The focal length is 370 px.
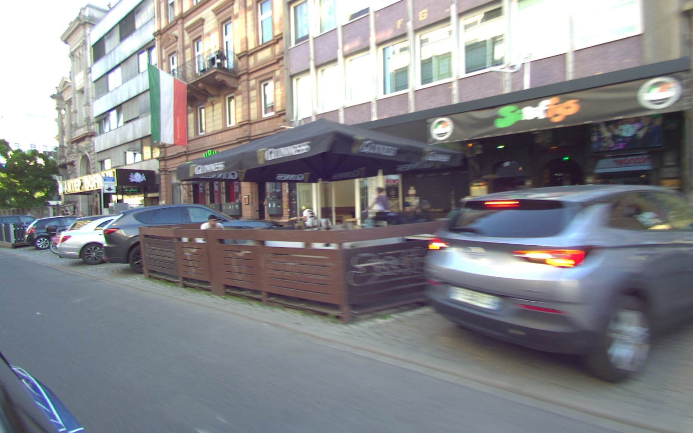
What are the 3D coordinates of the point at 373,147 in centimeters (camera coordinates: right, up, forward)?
(38, 95, 527)

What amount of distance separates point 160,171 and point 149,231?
17.1 metres

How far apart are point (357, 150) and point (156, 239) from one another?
19.7 feet

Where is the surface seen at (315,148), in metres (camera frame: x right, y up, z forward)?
(-0.39, 0.83, 4.67)

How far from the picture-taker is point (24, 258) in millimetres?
14770

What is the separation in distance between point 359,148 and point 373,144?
292 millimetres

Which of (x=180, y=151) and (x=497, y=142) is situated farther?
(x=180, y=151)

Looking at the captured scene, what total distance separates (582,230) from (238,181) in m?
6.74

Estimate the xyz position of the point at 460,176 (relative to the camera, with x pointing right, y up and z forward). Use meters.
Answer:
(3.82, 1.31, 12.54)

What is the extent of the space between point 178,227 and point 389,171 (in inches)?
203

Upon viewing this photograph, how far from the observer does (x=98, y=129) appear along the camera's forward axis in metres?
31.1

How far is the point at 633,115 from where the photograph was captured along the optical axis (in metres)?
6.76

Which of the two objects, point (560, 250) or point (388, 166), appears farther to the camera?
point (388, 166)

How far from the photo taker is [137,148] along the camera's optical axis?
26.0 metres

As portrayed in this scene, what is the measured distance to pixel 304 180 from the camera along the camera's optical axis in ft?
31.7

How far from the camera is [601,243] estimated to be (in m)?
2.88

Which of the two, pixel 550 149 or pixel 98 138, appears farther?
pixel 98 138

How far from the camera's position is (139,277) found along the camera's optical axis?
29.7 ft

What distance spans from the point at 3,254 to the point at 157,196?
8.58 metres

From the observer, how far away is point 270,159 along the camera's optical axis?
528cm

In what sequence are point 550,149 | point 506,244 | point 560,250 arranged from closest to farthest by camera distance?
point 560,250 → point 506,244 → point 550,149

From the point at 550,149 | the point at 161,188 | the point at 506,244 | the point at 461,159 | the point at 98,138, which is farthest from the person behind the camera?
the point at 98,138

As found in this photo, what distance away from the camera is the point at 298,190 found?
15.6 meters
